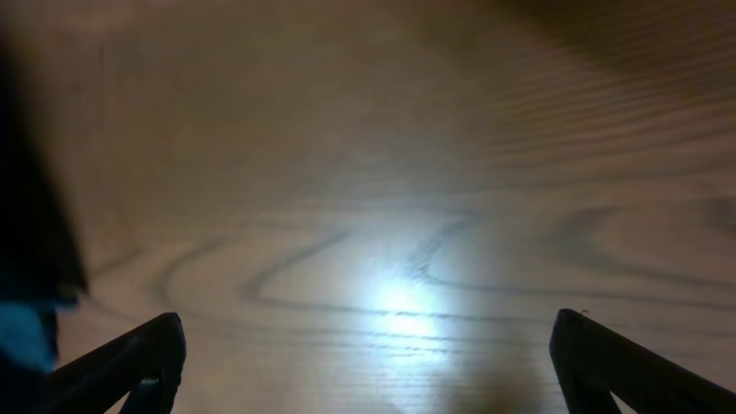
Say whether the point at (x=657, y=362) is located less than 3 centimetres from the camera that shot this. Yes or no?
No
So how far away from us is the point at (x=546, y=32) in this picture (cm)?
21.0
What distance separates the point at (x=300, y=92) from the point at (x=104, y=265) (cm)?
25.8
Pick the nearer of the point at (x=32, y=116) and the point at (x=714, y=351).
point at (x=714, y=351)
